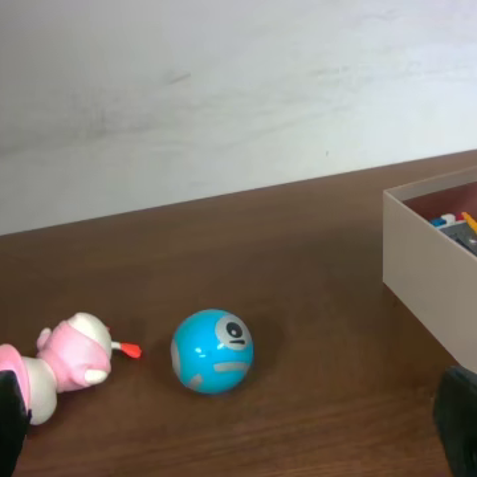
Which one's nearer to the gripper jaws — the blue ball at (211, 343) or the pink toy at (69, 366)?
1) the pink toy
2) the blue ball
2
